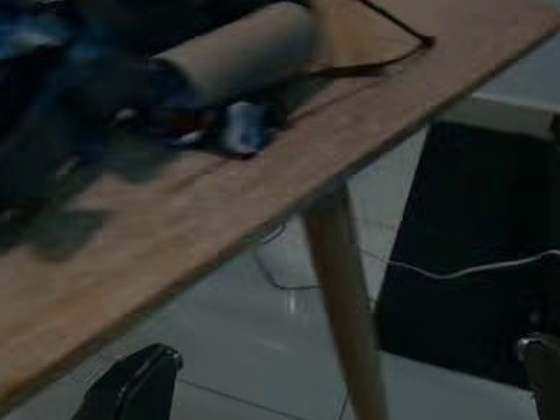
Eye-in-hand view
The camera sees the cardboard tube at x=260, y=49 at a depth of 25.8 cm.
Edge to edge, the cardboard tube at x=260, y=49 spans 3.0 cm.
